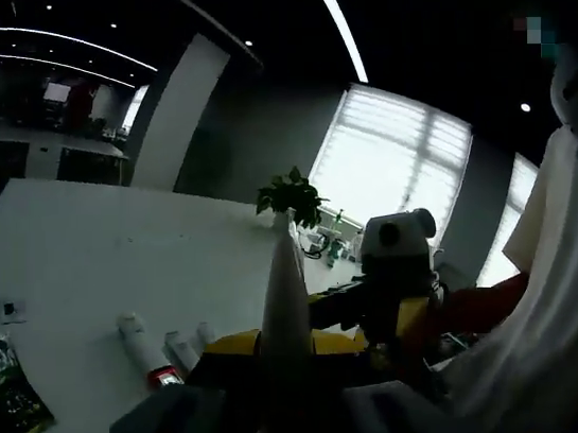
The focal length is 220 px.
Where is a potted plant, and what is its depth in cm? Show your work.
Location: (290, 192)
Opposite edges: (265, 186), (320, 202)
Size in the image = √((320 − 265)² + (202 − 186)²) = 57 px
Physical size ≈ 32.2 cm
Depth = focal length × physical size / size in the image = 220 × 32.2 / 57 = 124.3 cm
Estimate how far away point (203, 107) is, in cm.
256.3
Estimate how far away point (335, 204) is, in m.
2.576
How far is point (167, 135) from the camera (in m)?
2.353
